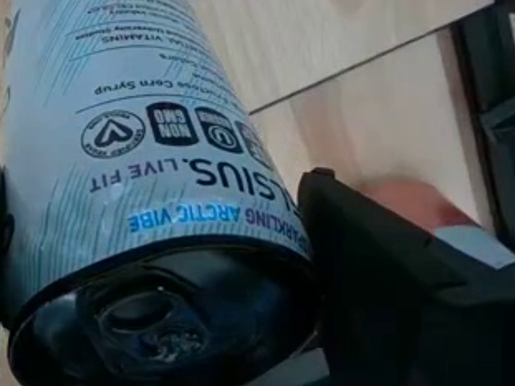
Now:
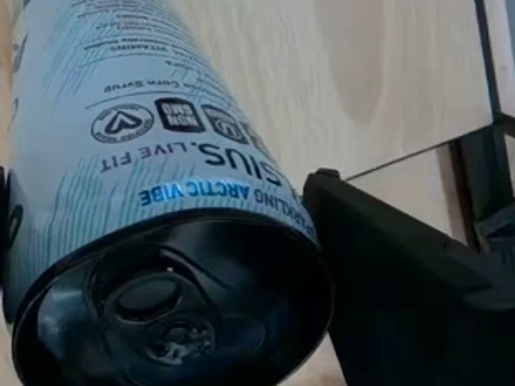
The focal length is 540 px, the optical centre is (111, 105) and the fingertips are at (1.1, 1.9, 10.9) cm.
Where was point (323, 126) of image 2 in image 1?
[308, 17]
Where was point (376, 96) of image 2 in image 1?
out of view
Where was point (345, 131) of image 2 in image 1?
[332, 21]
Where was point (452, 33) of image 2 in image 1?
out of view
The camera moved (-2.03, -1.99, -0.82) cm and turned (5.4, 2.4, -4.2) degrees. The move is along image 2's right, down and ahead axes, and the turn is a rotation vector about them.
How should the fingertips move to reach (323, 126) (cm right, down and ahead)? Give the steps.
In image 1: (308, 17)
Lens distortion: small
Corrected for the turn = (308, 17) rotated by (-5.4, -2.4, 4.2) degrees = (285, 83)
Parallax in y = 83 - 126 = -43 px
Pixels from centre = 83 - 105 = -22 px
Depth = (focal length * move down - pixels from centre * move ahead) / parallax = (540 * (-1.99) - (-22) * (-0.82)) / (-43) = (-1074.6 - 18.04) / (-43) = -1092.64 / (-43) = 25.4 cm
Right of the camera = (x - centre x) * depth / focal length = (323 - 111) * 25.4 / 540 = 10.0 cm
Down from the camera = (y - centre y) * depth / focal length = (126 - 105) * 25.4 / 540 = 1.0 cm
From the fingertips = (right, down, depth) - fingertips = (10.0, 1.0, 25.4) - (1.1, 1.9, 10.9) = (8.9, -0.9, 14.5) cm
Between the fingers? no
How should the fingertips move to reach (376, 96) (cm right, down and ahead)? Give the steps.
In image 1: out of view, so can't triangulate
Depth ≈ 24.9 cm
Right of the camera = (x - centre x) * depth / focal length = (376 - 111) * 24.9 / 540 = 12.2 cm
Down from the camera = (y - centre y) * depth / focal length = (96 - 105) * 24.9 / 540 = -0.4 cm
From the fingertips = (right, down, depth) - fingertips = (12.2, -0.4, 24.9) - (1.1, 1.9, 10.9) = (11.1, -2.3, 14.0) cm
Between the fingers? no
